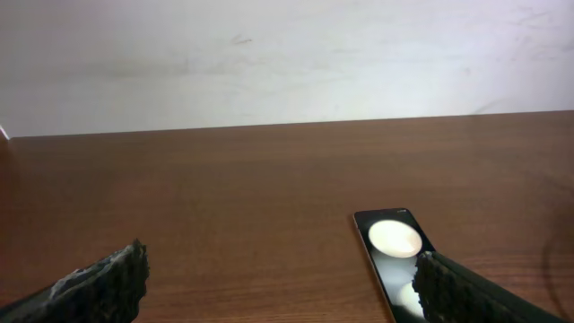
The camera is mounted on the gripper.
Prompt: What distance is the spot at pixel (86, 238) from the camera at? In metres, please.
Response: about 0.350m

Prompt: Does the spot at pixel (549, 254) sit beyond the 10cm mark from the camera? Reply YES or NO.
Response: YES

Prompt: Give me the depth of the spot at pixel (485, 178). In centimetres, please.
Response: about 43.0cm

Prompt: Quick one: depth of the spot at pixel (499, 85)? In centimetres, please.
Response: about 60.8cm

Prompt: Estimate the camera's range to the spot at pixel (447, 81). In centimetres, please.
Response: about 59.9cm

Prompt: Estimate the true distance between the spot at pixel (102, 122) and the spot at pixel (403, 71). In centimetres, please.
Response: about 63.2cm

